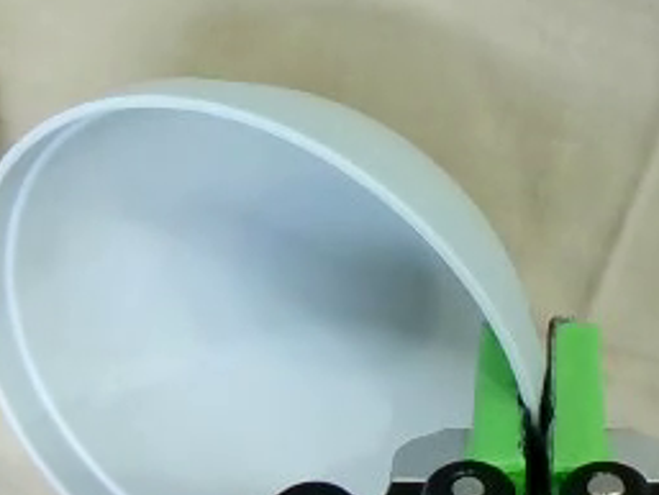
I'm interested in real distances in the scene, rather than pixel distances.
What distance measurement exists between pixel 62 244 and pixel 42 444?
0.140 feet

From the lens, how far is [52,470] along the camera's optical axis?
0.183 m

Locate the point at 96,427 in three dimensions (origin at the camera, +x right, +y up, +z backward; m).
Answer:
(-0.050, -0.038, -0.190)

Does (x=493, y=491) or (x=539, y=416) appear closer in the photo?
(x=493, y=491)

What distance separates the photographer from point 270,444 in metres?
0.191

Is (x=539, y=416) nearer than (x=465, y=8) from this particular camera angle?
Yes

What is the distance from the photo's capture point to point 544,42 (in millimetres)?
176

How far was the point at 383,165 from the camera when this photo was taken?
0.437 ft

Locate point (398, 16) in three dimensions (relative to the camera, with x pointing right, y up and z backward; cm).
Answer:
(1.3, 4.7, -18.5)

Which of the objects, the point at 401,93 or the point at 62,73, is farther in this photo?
the point at 62,73

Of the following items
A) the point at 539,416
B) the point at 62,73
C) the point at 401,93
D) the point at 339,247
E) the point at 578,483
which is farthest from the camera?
the point at 62,73

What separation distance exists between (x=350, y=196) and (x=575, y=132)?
0.167 feet

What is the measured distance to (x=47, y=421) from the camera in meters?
0.186

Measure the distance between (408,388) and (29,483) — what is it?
0.533 feet

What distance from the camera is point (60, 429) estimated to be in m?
0.188

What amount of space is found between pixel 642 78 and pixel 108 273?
0.111 m

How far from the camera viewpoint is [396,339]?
0.579ft

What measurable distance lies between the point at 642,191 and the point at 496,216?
31 mm

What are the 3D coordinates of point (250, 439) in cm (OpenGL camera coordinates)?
(-1.7, -4.0, -19.1)

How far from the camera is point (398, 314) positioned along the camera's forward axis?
17.4 cm

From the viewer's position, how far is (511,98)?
182mm

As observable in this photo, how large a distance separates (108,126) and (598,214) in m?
0.098

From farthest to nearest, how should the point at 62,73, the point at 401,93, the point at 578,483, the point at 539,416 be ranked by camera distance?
the point at 62,73
the point at 401,93
the point at 539,416
the point at 578,483
